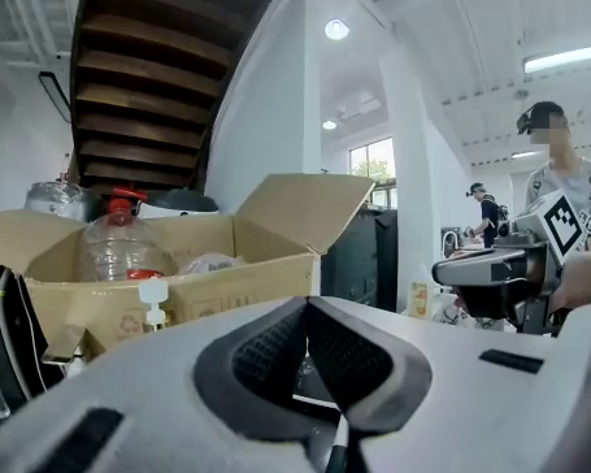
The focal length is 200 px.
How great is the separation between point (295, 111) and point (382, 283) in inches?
49.86

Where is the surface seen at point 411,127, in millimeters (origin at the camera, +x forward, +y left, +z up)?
(1093, -808, 729)

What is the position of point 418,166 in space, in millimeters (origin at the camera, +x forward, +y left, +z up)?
(1094, -815, 434)

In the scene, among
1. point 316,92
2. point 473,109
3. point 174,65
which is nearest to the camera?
point 316,92

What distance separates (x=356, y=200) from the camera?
0.473 meters

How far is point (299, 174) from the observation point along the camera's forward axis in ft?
2.376

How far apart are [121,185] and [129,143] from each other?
0.541 meters

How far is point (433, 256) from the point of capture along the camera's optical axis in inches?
42.29

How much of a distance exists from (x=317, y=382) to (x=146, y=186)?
2.365 m

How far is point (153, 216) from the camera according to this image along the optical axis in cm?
98.4

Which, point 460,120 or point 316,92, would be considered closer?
point 316,92

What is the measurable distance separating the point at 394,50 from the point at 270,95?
1.204m

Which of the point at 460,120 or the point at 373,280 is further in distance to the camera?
the point at 460,120

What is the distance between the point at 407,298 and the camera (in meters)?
1.222

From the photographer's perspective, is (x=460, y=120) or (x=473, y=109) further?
(x=460, y=120)

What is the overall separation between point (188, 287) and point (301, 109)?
2.537 ft

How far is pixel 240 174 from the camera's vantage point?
124.2 centimetres

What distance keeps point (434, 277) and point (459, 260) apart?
1.34 inches

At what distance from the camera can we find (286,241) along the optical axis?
0.526 metres

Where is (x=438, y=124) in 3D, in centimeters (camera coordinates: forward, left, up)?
(218.1, -214.0, 159.5)

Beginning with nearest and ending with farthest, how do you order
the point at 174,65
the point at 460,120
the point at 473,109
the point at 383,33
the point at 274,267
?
the point at 274,267 → the point at 383,33 → the point at 174,65 → the point at 473,109 → the point at 460,120

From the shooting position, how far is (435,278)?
0.197 m

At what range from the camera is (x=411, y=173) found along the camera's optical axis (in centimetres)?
114.2
